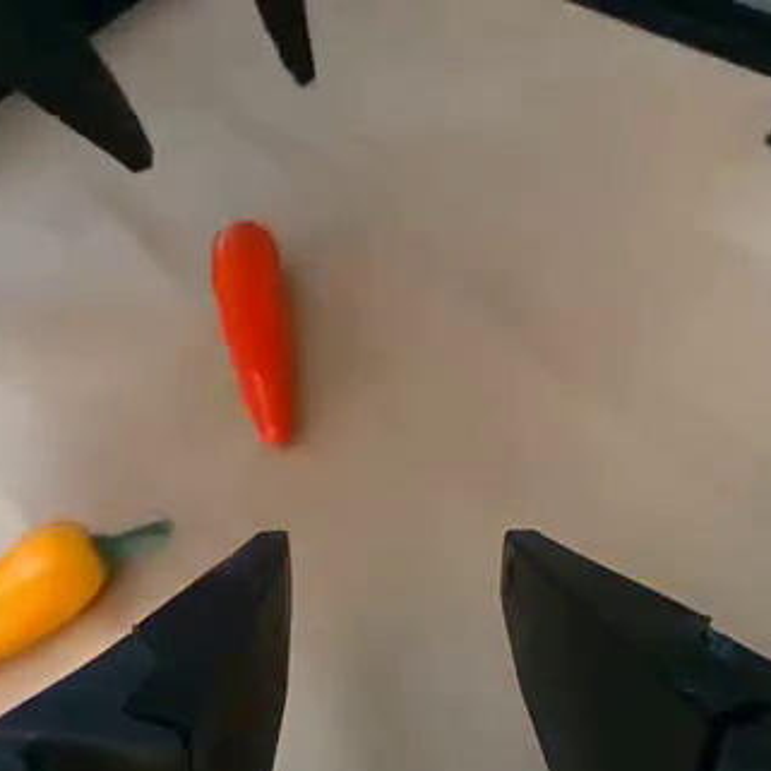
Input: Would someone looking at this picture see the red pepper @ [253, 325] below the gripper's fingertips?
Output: No.
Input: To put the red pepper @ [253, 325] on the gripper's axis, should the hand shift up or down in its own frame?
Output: Up.
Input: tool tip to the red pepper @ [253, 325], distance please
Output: Approx. 0.070 m.
